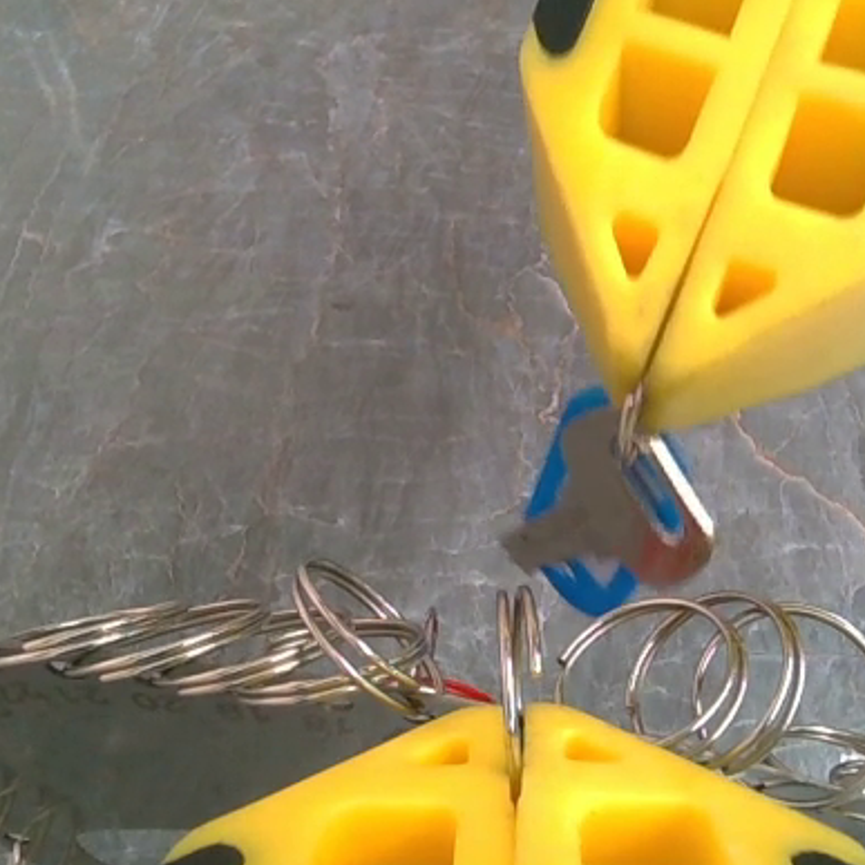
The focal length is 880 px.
<question>From the wrist cam's point of view, where is the blue-tagged key at [609, 526] relative to the gripper's aim, horizontally and vertically in mm? Return JSON. Count right and down as positive.</question>
<answer>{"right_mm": 12, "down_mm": -12}</answer>
<question>How far does the hand need to go straight ahead to be even with the blue-tagged key at [609, 526] in mm? Return JSON.</question>
<answer>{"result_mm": 25}</answer>
